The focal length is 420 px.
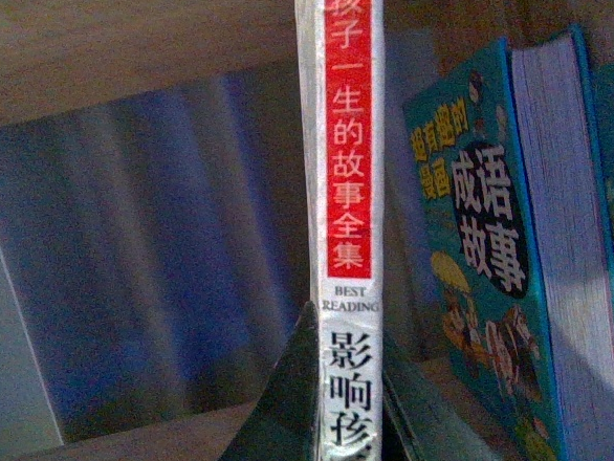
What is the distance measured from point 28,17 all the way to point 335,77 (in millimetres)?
229

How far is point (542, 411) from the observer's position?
230 mm

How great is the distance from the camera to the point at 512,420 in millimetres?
272

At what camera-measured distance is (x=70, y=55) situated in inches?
10.59

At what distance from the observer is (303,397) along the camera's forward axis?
0.069 m

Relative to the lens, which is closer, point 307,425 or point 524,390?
point 307,425

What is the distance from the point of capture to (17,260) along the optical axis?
482 millimetres

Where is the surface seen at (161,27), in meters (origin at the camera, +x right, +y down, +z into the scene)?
(-0.093, -0.130, 0.264)

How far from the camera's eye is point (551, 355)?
21.6 cm

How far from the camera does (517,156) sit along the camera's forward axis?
0.201 m

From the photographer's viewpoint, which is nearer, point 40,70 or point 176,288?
point 40,70

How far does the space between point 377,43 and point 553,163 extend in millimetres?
174

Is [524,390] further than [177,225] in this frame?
No

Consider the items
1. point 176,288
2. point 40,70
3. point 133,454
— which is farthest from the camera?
point 176,288

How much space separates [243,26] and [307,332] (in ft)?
0.888

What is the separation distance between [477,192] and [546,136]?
0.061 m

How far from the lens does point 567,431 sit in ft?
0.717

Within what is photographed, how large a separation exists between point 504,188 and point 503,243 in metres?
0.034

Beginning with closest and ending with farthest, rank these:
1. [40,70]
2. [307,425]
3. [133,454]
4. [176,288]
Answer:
1. [307,425]
2. [40,70]
3. [133,454]
4. [176,288]

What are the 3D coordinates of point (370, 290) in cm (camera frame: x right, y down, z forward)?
(1.0, 1.0, 6.6)

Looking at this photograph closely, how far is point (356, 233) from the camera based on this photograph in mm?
67

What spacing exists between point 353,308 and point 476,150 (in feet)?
0.680

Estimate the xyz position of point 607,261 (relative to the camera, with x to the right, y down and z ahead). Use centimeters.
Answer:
(14.8, 1.5, 20.7)
